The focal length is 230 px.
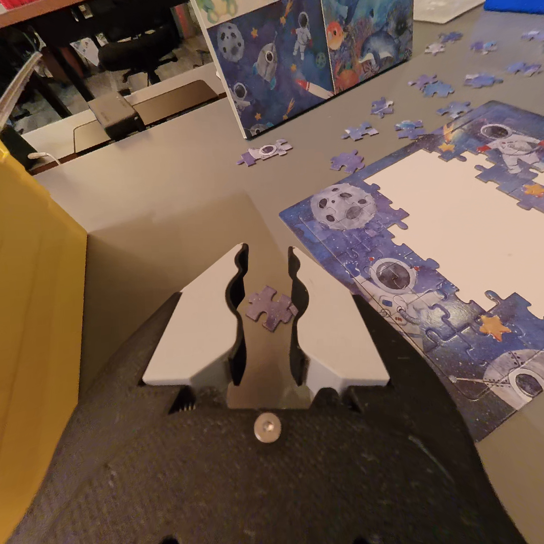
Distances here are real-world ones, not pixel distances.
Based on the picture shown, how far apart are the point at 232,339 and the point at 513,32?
613 millimetres

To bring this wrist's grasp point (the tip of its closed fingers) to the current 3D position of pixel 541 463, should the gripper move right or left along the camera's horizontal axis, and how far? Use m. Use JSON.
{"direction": "right", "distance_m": 0.139}

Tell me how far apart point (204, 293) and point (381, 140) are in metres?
0.286

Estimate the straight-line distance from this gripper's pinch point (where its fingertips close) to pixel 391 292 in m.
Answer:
0.099

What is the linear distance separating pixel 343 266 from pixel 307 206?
78 millimetres

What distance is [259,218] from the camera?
0.236 metres

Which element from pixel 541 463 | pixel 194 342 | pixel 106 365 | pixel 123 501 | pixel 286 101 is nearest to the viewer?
pixel 123 501

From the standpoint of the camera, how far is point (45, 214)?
20.5 cm

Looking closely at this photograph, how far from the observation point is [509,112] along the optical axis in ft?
0.851

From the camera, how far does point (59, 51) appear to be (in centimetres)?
120.1

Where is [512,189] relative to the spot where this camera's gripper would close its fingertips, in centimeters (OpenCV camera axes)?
(21.7, -6.0, 5.3)

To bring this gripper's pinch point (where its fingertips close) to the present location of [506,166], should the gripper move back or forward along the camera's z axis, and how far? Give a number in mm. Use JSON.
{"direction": "forward", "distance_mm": 67}

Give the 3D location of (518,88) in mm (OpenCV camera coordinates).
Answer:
(303, -225, 280)

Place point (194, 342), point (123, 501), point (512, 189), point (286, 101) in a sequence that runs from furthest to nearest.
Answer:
point (286, 101) → point (512, 189) → point (194, 342) → point (123, 501)

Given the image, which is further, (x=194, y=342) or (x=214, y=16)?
(x=214, y=16)

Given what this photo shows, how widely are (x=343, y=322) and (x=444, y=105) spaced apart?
36.0 cm

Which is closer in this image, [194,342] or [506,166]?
[194,342]

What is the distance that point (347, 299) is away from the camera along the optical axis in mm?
92

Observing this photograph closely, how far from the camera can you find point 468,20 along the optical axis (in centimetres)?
39.5

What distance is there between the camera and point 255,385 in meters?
0.157

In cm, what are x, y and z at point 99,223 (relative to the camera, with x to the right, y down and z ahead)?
(-20.4, -5.7, 27.0)

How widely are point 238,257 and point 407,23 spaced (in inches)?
18.08

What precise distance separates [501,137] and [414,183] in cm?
11.4

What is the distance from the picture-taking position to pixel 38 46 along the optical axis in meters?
2.093

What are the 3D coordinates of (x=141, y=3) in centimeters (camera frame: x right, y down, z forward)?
(-65.6, -135.2, 114.8)

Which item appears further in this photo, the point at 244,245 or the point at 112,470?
the point at 244,245

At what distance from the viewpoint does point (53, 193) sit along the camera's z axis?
31.9cm
